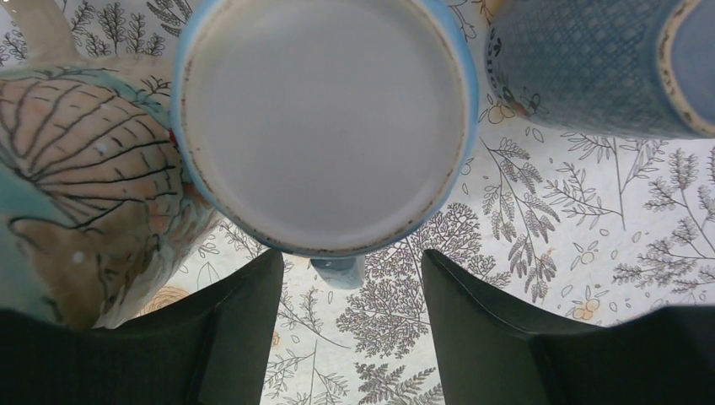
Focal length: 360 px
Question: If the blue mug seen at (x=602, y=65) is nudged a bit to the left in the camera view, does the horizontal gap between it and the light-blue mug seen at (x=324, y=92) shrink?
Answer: Yes

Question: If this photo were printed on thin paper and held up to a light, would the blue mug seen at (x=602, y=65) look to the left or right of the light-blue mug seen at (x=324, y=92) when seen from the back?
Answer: Left

